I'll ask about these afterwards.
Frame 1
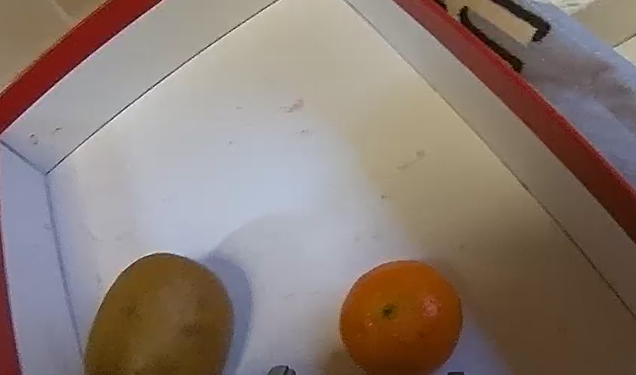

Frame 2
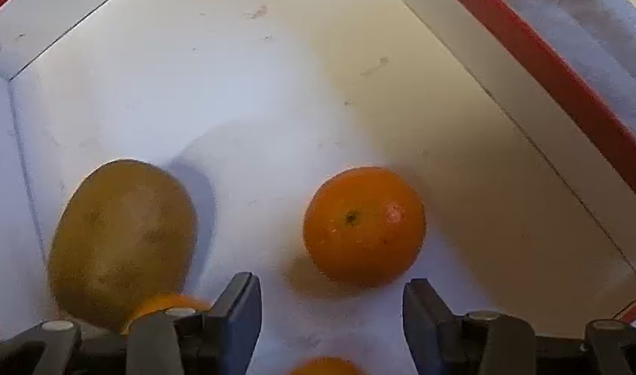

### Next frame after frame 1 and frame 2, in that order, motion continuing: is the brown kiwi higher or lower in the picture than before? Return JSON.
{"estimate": "higher"}

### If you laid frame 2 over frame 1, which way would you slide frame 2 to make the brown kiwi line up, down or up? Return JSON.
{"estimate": "down"}

